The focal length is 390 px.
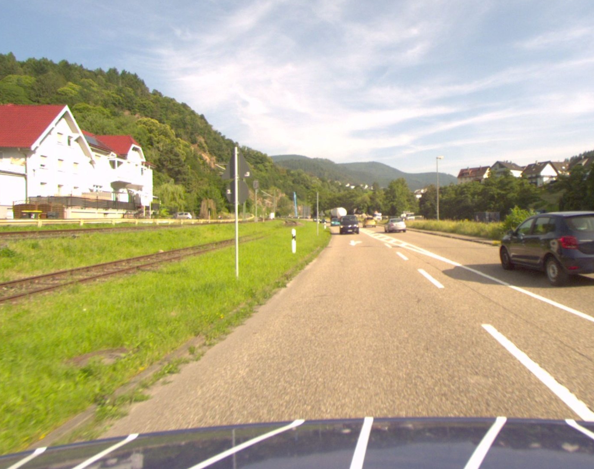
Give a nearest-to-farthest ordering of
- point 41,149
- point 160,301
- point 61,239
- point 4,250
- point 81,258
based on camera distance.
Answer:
point 160,301, point 4,250, point 81,258, point 61,239, point 41,149

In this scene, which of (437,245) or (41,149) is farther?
(41,149)

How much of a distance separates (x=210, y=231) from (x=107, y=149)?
26742 millimetres

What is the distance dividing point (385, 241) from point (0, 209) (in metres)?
32.6

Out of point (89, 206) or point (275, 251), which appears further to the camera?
point (89, 206)

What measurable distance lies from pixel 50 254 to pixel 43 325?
29.5 feet

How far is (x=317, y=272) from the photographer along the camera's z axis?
12662 mm

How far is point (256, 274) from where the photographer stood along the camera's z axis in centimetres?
1162

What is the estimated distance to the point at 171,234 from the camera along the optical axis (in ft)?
86.2

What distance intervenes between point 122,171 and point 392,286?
51689 mm

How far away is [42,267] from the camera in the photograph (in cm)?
1344

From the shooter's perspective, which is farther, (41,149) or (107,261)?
(41,149)

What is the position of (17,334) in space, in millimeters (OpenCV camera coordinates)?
(-4014, 1470, 6792)

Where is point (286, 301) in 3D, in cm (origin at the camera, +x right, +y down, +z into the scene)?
(-11, 142, 865)

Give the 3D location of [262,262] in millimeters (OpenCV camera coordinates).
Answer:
(-1060, 998, 14888)

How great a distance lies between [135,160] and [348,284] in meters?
53.8

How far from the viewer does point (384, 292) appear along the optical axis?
28.3ft

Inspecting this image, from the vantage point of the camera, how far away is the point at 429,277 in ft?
33.2

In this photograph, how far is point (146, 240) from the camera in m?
22.3

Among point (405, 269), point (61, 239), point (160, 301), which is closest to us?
point (160, 301)

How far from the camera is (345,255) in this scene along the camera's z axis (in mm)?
17890

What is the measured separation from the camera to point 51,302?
29.1ft

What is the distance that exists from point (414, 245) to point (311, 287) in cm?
1357
